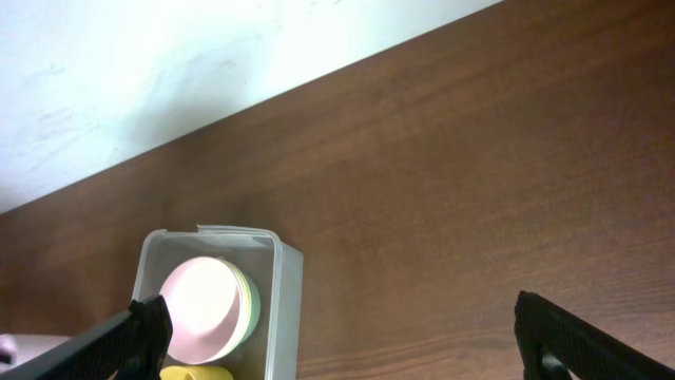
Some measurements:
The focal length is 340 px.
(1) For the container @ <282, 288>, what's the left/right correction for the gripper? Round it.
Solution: Left 0.06 metres.
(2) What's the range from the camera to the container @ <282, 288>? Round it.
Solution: 0.38 metres.
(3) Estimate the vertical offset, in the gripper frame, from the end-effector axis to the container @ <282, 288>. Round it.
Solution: Down 0.19 metres.
